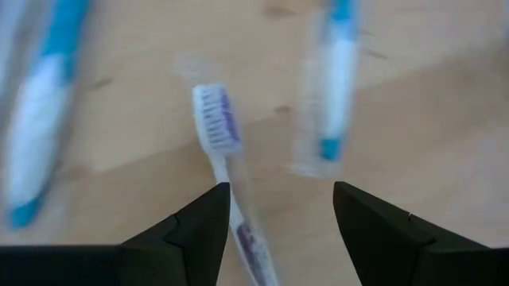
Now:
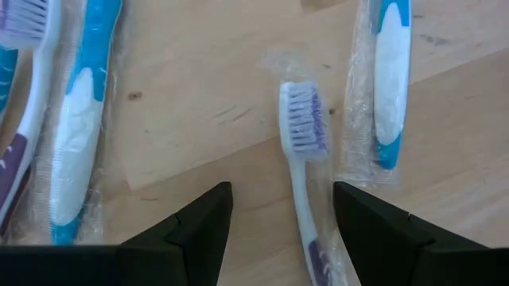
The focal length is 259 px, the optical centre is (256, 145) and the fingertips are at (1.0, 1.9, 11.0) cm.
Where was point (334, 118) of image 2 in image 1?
[289, 115]
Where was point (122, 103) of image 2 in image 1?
[86, 91]
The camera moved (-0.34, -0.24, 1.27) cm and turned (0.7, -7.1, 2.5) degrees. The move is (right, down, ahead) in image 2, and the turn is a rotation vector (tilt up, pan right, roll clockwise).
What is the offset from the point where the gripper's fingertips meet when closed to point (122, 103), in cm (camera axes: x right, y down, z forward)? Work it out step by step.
In image 1: (86, 91)
Lens distortion: small
With the camera's turn undone = (86, 91) rotated by (-0.7, 7.1, -2.5) degrees = (127, 104)
Parallax in x = 127 − 122 = 5 px, too small to triangulate
Depth ≈ 10.4 cm
Right of the camera = (x − centre x) × depth / focal length = (122 − 256) × 10.4 / 259 = -5.4 cm
Down from the camera = (y − centre y) × depth / focal length = (103 − 145) × 10.4 / 259 = -1.7 cm
Offset = (right, down, depth) − fingertips = (-5.4, -1.7, 10.4) − (1.0, 1.9, 11.0) = (-6.4, -3.6, -0.6) cm
Between the fingers? no
